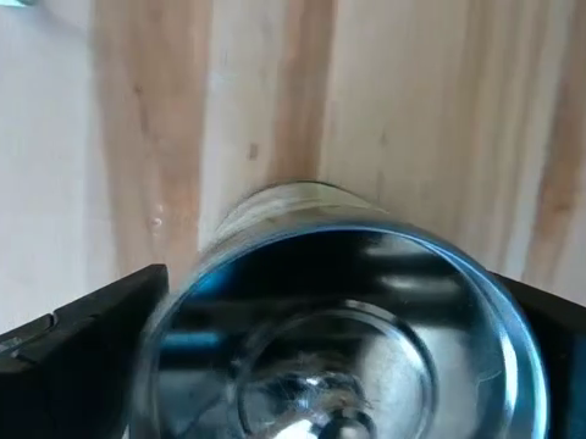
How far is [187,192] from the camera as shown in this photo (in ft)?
0.49

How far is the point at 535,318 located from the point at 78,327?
8.7 cm

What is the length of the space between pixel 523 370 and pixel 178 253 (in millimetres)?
118

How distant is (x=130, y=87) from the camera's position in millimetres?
144

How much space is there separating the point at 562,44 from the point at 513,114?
3.1cm

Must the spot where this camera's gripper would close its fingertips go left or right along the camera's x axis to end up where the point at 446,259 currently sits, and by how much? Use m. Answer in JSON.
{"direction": "right", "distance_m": 0.026}

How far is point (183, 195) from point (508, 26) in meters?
0.14

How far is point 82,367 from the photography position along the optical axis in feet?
0.22

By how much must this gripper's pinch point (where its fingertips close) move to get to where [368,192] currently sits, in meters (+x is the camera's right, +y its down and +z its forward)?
(0.023, -0.031, 0.046)

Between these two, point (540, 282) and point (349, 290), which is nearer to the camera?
point (349, 290)

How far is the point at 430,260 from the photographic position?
0.277ft

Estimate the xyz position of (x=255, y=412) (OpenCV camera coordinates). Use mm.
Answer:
(-8, 42, 85)

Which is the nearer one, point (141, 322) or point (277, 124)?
point (141, 322)

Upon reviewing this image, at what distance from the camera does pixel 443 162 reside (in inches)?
6.14

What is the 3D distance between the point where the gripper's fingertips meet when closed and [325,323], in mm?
24

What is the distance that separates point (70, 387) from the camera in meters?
0.07

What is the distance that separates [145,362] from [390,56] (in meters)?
0.13

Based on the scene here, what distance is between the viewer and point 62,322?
2.74 inches

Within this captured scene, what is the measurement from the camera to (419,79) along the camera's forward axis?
0.15 metres

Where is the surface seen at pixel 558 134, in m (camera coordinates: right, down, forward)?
(0.104, -0.033, 0.158)

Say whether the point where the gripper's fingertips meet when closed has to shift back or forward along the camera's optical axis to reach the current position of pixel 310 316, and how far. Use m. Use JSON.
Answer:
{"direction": "back", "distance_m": 0.025}

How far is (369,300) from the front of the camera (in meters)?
0.09

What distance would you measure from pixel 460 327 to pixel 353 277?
0.03m

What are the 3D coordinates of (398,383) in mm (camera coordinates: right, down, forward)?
(23, 36, 87)

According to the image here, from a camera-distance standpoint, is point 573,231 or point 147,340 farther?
point 573,231
